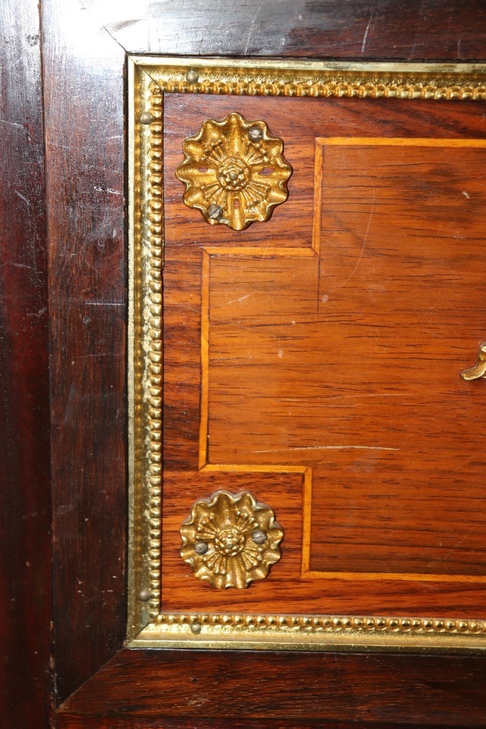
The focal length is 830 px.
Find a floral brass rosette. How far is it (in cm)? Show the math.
Position in the image: (234, 172)
Edge pixels: (202, 125), (269, 217)
Size in the image = sqrt((269 - 202)^2 + (217 - 125)^2) = 114 px
Real size: about 3.9 cm
Depth = focal length * real size / size in the image = 830 * 3.9 / 114 = 28.4 cm
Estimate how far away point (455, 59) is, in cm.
27.4
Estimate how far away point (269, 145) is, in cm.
28.2
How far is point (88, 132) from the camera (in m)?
0.278
